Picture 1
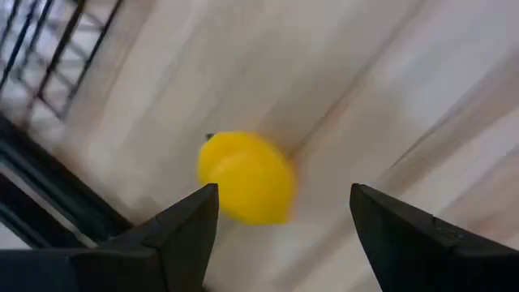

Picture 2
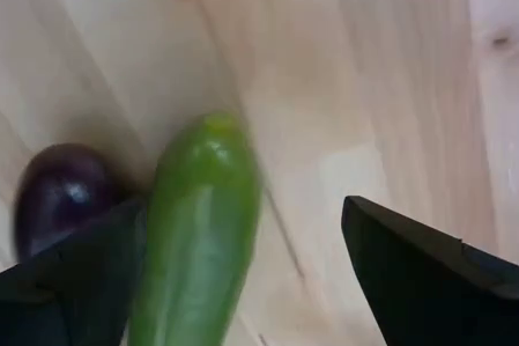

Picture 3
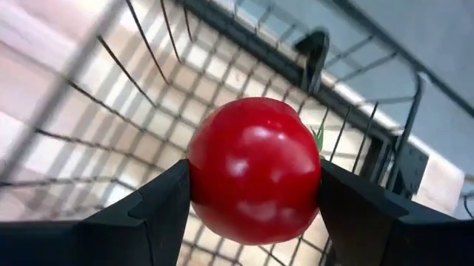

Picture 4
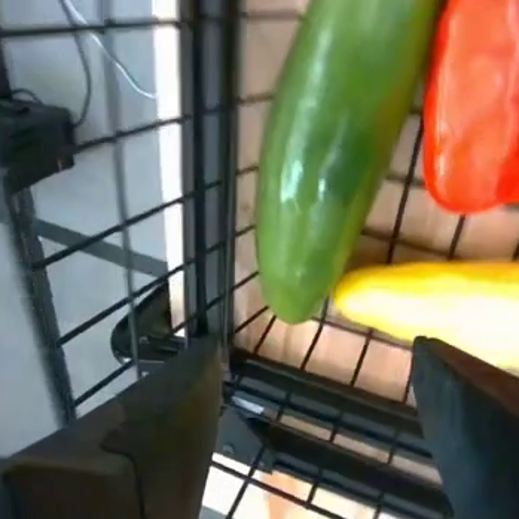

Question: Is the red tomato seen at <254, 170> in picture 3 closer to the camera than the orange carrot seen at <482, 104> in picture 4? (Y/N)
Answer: Y

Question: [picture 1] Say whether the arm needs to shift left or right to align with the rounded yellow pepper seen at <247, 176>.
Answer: left

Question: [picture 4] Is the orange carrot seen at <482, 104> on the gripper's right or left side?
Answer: right

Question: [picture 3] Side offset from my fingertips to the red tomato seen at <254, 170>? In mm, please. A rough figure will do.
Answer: 3 mm left

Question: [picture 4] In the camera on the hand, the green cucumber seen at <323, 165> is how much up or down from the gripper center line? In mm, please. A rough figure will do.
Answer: 32 mm up

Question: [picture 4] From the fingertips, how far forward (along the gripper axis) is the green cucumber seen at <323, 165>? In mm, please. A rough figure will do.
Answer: 79 mm

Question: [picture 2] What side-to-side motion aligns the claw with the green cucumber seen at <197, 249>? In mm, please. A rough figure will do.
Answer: 17 mm left

